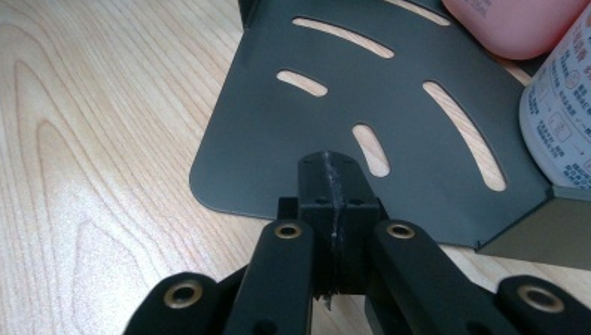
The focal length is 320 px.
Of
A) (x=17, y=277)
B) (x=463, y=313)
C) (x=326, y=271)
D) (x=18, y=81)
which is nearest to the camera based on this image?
(x=463, y=313)

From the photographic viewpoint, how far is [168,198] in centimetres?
11.8

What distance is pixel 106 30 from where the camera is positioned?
0.560 ft

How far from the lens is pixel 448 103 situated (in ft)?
0.448

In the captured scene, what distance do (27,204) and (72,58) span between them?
0.081m

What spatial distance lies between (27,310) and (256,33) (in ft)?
0.474

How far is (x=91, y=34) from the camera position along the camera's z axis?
0.554ft

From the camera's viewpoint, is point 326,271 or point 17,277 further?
point 17,277

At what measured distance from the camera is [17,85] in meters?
0.150

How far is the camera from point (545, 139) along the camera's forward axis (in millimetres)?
111

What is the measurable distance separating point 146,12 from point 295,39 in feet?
0.289

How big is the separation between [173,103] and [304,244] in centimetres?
10.4

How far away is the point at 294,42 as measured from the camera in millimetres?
159

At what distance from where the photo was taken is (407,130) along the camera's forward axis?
130 mm

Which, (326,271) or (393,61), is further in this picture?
(393,61)

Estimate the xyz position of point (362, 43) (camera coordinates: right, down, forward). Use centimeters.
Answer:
(3.3, -6.0, 15.8)

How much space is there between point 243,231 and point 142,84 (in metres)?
0.090

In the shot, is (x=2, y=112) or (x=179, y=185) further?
(x=2, y=112)

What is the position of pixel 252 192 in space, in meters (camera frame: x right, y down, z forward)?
(-0.016, 0.009, 0.117)

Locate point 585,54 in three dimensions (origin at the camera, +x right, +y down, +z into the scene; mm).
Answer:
(87, -34, 97)

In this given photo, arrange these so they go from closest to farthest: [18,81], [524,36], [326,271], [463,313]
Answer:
[463,313] → [326,271] → [524,36] → [18,81]

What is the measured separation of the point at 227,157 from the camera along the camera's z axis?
125 mm

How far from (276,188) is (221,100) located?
50 mm
